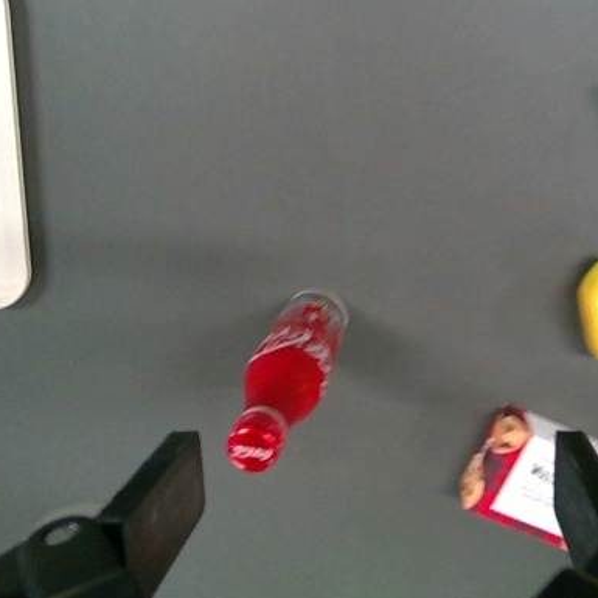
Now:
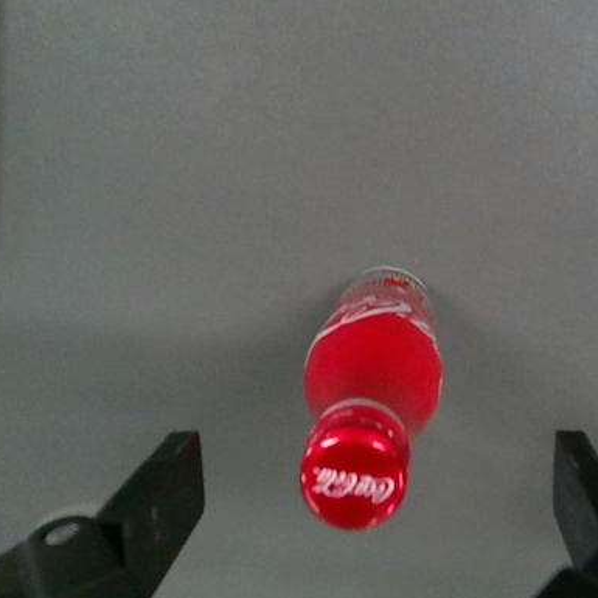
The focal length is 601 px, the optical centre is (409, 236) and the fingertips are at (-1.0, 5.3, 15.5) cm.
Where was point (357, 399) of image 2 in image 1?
[259, 406]
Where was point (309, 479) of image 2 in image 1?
[232, 448]
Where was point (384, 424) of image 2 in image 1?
[269, 422]
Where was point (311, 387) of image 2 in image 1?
[245, 390]
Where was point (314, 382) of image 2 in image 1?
[246, 388]
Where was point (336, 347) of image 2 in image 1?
[256, 369]
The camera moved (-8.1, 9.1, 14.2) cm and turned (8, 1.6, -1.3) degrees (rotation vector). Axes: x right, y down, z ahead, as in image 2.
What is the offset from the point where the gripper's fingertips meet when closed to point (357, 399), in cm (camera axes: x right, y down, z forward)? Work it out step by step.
Same point in image 1: (259, 406)
Lens distortion: small
With the camera's turn undone = (259, 406) rotated by (-8, -1.6, 1.3) degrees = (228, 499)
Shift in x = 228 - 357 = -129 px
Pixels from centre = 228 - 409 = -181 px
Depth = (focal length * move right - pixels from centre * move ahead) / shift = (601 * (-8.1) - (-181) * 14.2) / (-129) = (-4868.1 - (-2570.2)) / (-129) = -2297.9 / (-129) = 17.8 cm
Right of the camera = (x - centre x) * depth / focal length = (357 - 409) * 17.8 / 601 = -1.5 cm
Down from the camera = (y - centre y) * depth / focal length = (399 - 236) * 17.8 / 601 = 4.8 cm
Offset = (right, down, depth) - fingertips = (-1.5, 4.8, 17.8) - (-1.0, 5.3, 15.5) = (-0.5, -0.5, 2.3) cm
Would the fingertips close on that exact spot? no
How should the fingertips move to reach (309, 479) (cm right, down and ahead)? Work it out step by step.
Same point in image 1: (232, 448)
Lens distortion: small
With the camera's turn undone = (232, 448) rotated by (-8, -1.6, 1.3) degrees = (196, 546)
Shift in x = 196 - 309 = -113 px
Pixels from centre = 196 - 409 = -213 px
Depth = (focal length * move right - pixels from centre * move ahead) / shift = (601 * (-8.1) - (-213) * 14.2) / (-113) = (-4868.1 - (-3024.6)) / (-113) = -1843.5 / (-113) = 16.3 cm
Right of the camera = (x - centre x) * depth / focal length = (309 - 409) * 16.3 / 601 = -2.7 cm
Down from the camera = (y - centre y) * depth / focal length = (479 - 236) * 16.3 / 601 = 6.6 cm
Offset = (right, down, depth) - fingertips = (-2.7, 6.6, 16.3) - (-1.0, 5.3, 15.5) = (-1.7, 1.3, 0.8) cm
Would the fingertips close on that exact spot? maybe
